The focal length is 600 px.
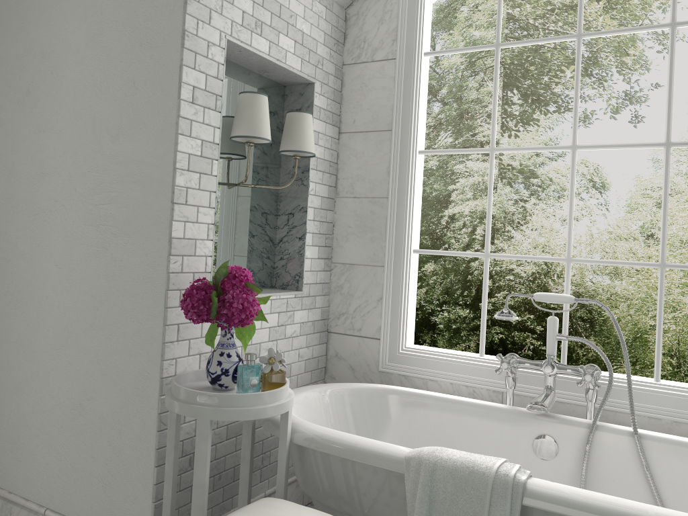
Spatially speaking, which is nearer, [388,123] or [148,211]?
[148,211]

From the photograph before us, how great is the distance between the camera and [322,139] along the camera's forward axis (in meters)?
3.19

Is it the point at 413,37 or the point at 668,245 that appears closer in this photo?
the point at 413,37

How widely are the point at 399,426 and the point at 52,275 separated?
5.56ft

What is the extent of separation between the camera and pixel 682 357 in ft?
22.5

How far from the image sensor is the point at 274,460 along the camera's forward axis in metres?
2.92

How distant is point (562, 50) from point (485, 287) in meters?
5.85

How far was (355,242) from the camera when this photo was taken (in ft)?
10.7

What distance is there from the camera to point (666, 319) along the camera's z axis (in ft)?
22.9

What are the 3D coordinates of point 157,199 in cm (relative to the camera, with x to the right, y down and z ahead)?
(-73, -13, 232)

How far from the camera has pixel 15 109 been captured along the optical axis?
2817 mm

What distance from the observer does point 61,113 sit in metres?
2.65

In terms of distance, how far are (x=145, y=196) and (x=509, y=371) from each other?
5.51 ft

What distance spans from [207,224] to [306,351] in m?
1.01

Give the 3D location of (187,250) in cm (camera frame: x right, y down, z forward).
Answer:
(-62, 7, 235)

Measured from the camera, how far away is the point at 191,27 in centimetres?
233

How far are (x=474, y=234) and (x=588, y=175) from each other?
1.64m

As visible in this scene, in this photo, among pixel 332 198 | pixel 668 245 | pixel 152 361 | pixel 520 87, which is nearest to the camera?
pixel 152 361

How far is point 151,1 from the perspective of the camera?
2.39 metres

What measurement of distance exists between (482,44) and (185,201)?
6.88m

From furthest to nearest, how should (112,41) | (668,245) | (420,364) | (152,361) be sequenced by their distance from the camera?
(668,245)
(420,364)
(112,41)
(152,361)

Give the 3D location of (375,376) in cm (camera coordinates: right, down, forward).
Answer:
(17, 76, 316)
